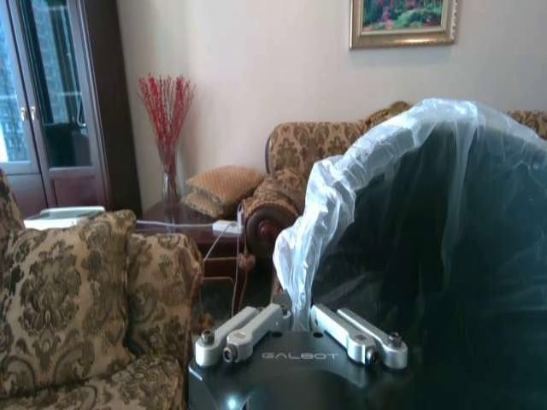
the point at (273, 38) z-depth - 7.0 ft
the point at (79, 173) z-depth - 6.3 ft
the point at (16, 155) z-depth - 6.3 ft
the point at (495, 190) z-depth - 0.6 ft
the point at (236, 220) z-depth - 5.8 ft
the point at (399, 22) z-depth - 6.8 ft
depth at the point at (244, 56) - 7.1 ft
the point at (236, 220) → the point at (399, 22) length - 5.4 ft
